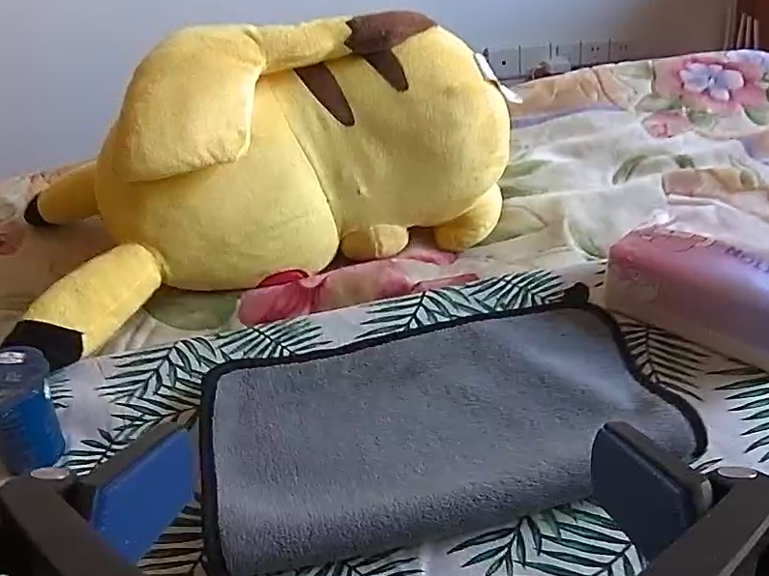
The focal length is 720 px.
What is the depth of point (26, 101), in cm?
149.7
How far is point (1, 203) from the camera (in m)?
0.802
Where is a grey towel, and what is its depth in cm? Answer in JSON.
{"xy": [458, 427], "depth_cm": 43.8}
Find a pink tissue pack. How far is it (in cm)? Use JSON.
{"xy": [726, 297], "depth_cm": 47.4}
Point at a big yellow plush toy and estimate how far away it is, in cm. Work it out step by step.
Position in the image: (258, 149)
Edges: (198, 27), (270, 273)
Span in the image = √((270 - 198)² + (273 - 27)²) = 256 px
Real span ≈ 22.6 cm
Depth = focal length × real span / span in the image = 720 × 22.6 / 256 = 63.6 cm
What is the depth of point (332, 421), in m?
0.452
